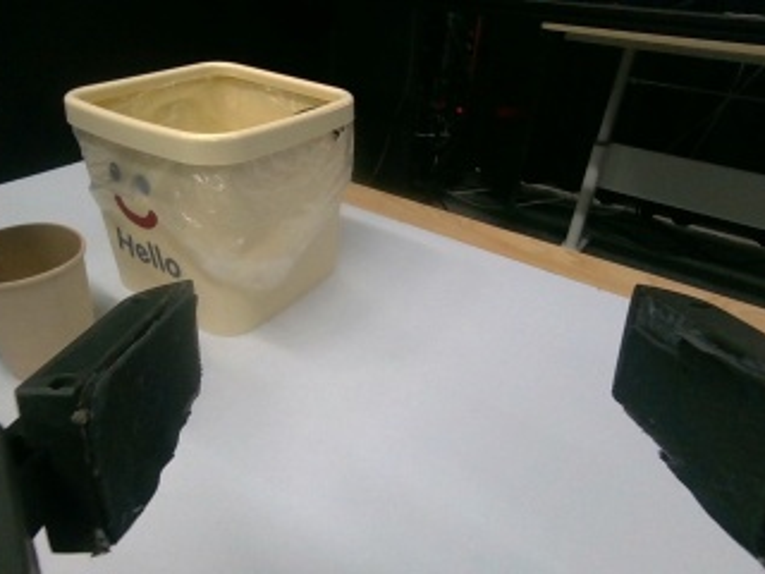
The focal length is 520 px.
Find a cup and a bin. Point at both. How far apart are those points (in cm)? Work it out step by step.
Cup: pixel (34, 292), depth ~ 28.6 cm
Bin: pixel (233, 216), depth ~ 32.1 cm
Offset in the image plane ~ 11.2 cm
Depth offset = 32.1 - 28.6 = 3.5 cm
Straight-line distance = sqrt(offset in the image plane**2 + depth offset**2) = sqrt(11.2**2 + 3.5**2) = 11.7 cm
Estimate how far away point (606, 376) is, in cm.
35.8
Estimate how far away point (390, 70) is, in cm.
169.0
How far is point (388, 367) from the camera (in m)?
0.356
